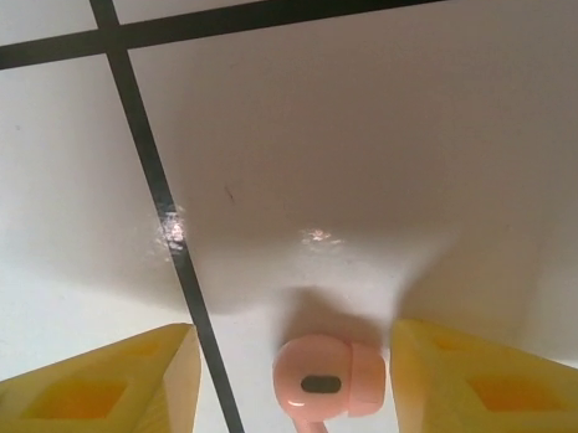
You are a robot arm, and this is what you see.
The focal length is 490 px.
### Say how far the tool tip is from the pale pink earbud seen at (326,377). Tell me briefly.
0.3 in from the fingertips.

